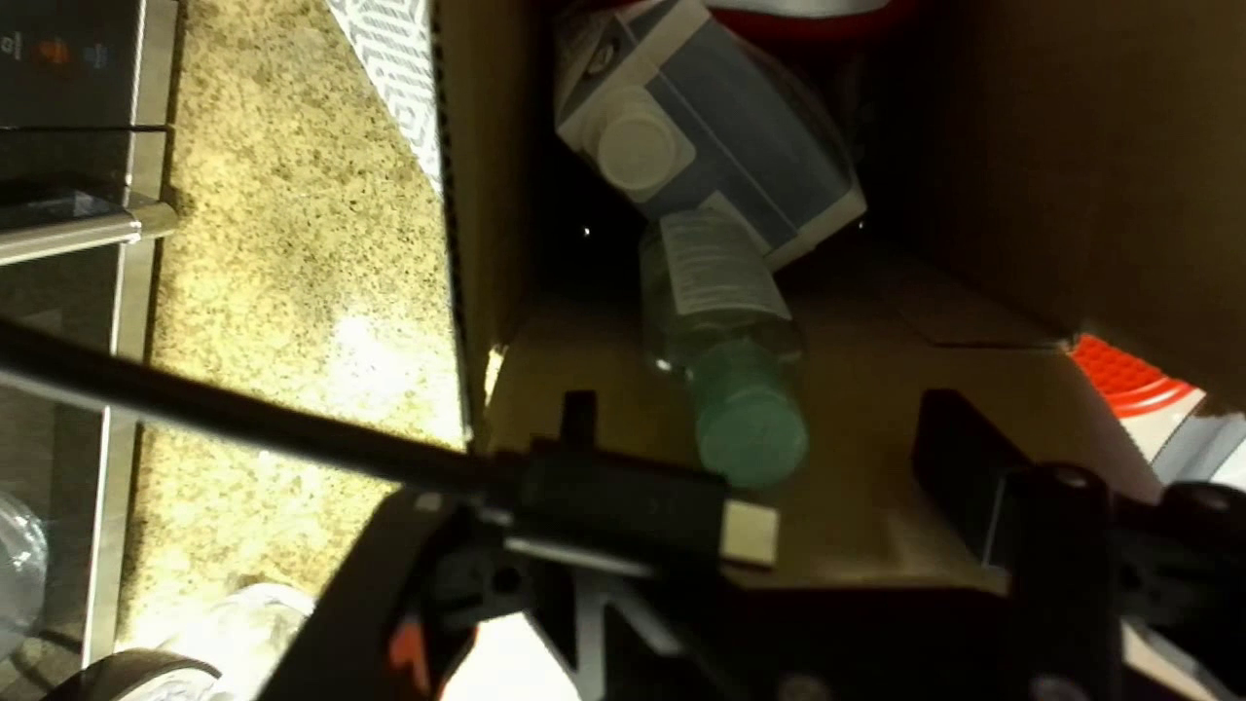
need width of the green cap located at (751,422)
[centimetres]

2.1 centimetres

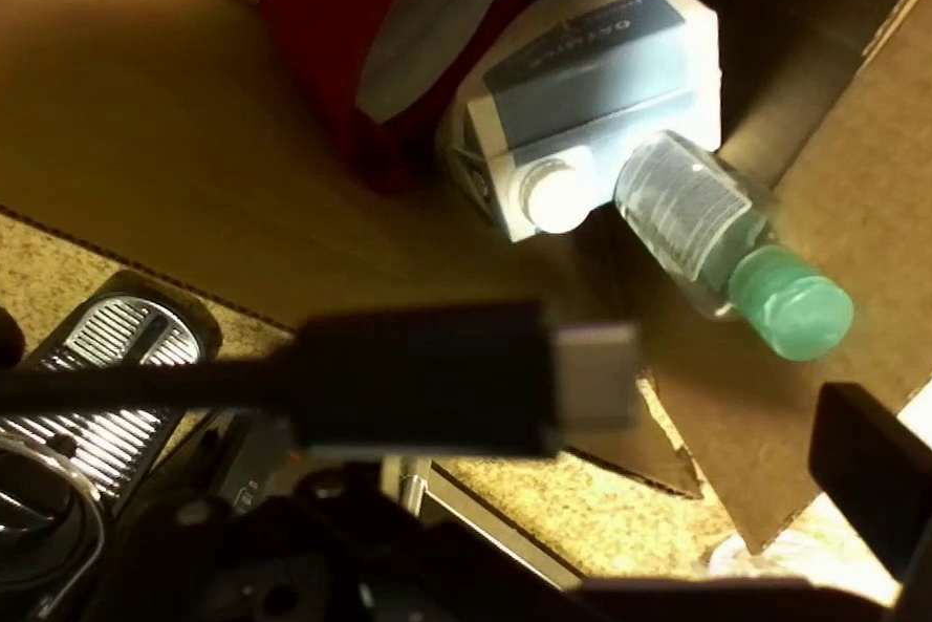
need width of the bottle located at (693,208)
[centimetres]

3.2 centimetres

